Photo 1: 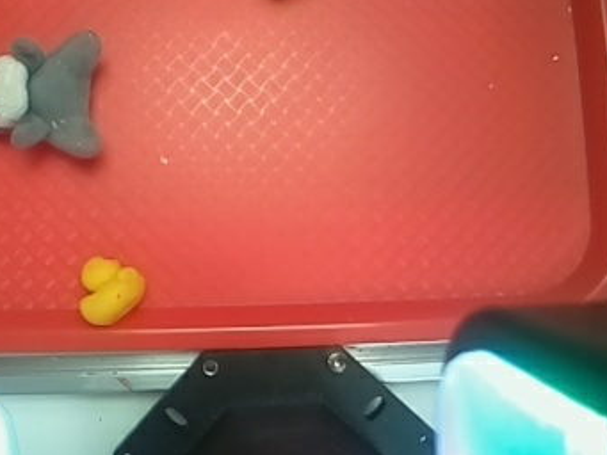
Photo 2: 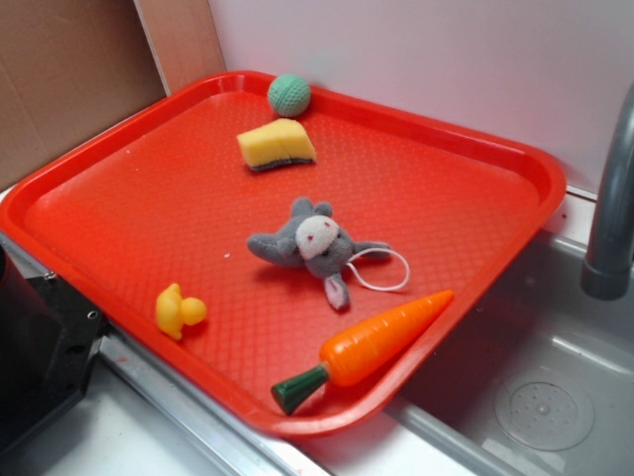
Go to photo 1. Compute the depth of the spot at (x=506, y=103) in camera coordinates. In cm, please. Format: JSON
{"answer_cm": 31.0}

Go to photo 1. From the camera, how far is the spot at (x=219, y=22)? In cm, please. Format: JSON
{"answer_cm": 28.9}

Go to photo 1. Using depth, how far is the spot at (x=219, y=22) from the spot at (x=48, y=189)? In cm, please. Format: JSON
{"answer_cm": 12.0}

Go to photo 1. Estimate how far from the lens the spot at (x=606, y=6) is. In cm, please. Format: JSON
{"answer_cm": 30.4}

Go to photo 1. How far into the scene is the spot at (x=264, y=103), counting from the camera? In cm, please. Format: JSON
{"answer_cm": 29.2}

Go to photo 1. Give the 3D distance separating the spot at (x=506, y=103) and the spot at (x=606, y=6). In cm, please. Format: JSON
{"answer_cm": 7.2}

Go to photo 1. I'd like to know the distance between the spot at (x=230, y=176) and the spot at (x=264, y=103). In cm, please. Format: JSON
{"answer_cm": 4.0}

